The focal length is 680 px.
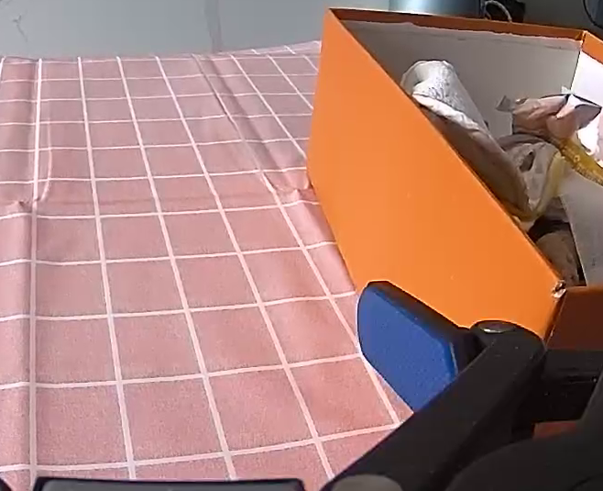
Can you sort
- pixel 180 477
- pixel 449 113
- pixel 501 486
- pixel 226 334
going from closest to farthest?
pixel 501 486, pixel 180 477, pixel 449 113, pixel 226 334

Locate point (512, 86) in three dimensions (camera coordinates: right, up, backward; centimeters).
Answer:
(15.6, 10.9, -47.6)

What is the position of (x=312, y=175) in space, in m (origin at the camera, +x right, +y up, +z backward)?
(0.008, 0.046, -0.457)

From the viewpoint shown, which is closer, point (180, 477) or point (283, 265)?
point (180, 477)

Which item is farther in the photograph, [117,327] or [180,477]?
[117,327]

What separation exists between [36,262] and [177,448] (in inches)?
5.64

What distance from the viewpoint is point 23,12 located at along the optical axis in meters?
1.41

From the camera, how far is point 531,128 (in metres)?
0.37

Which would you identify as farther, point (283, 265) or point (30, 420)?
point (283, 265)

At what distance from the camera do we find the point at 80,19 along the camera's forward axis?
4.819 ft

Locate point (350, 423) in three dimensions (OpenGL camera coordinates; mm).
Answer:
(23, -77, -291)

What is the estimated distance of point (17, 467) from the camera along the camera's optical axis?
243 mm

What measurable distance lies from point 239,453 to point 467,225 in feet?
0.41

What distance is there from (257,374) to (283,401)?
0.76 inches

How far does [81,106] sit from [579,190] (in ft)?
1.23

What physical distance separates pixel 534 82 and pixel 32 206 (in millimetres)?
359

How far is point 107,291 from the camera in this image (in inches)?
13.47

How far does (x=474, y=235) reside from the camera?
0.24 meters

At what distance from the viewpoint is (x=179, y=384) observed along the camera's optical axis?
297mm

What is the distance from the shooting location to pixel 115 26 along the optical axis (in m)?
1.51

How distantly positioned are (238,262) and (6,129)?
22.7 cm

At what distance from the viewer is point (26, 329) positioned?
1.010ft

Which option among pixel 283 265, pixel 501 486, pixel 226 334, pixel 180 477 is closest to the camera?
pixel 501 486
